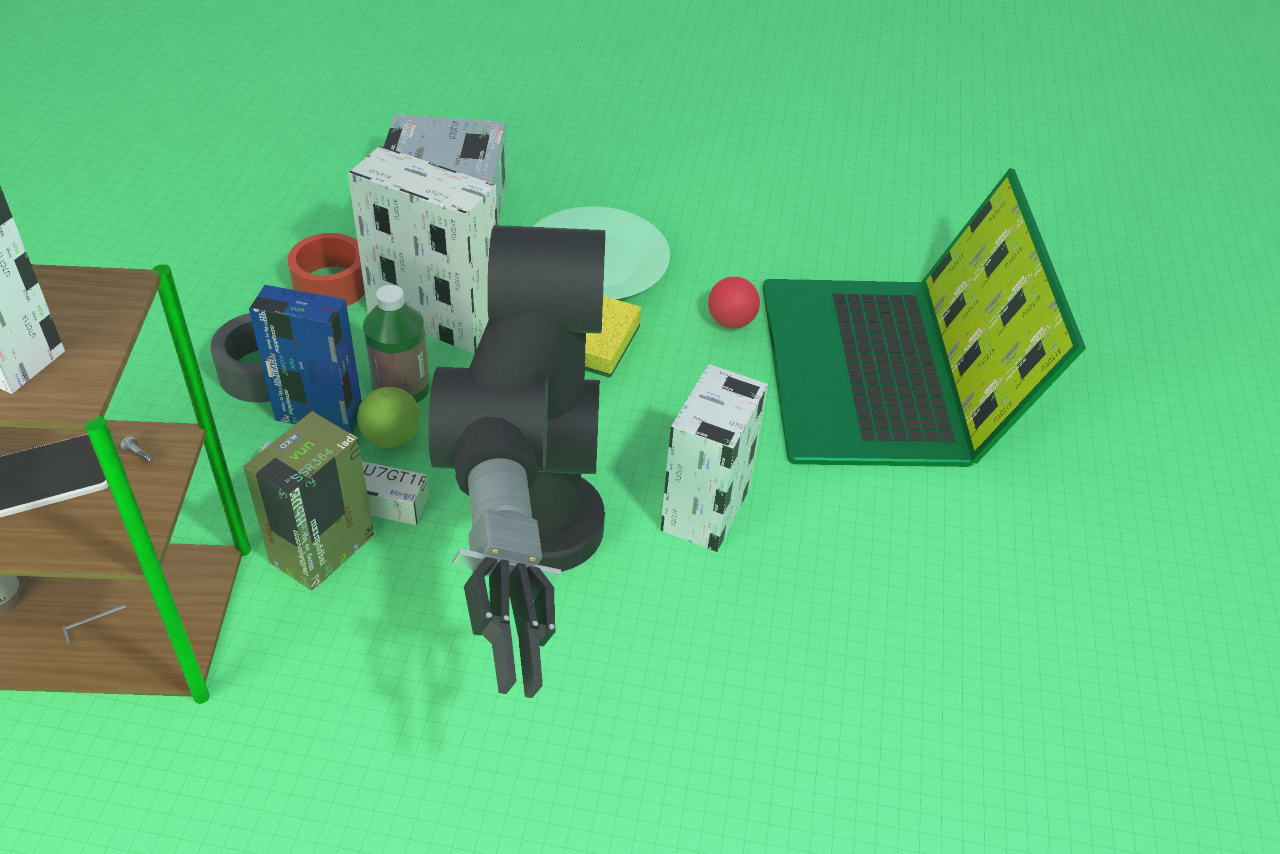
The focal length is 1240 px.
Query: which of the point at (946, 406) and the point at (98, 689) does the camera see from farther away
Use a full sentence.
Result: Given the point at (946, 406) and the point at (98, 689), the farther one from the lens is the point at (946, 406).
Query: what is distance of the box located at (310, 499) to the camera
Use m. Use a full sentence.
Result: The box located at (310, 499) sits 1.21 m from the camera.
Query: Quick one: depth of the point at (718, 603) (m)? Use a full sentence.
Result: The z-distance from the camera to the point at (718, 603) is 1.30 m.
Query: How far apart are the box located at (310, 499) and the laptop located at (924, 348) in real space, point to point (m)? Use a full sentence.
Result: Between the box located at (310, 499) and the laptop located at (924, 348), the distance is 0.79 m.
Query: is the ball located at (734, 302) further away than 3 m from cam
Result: no
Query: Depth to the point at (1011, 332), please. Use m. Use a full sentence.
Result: The camera sees the point at (1011, 332) at a depth of 1.44 m.
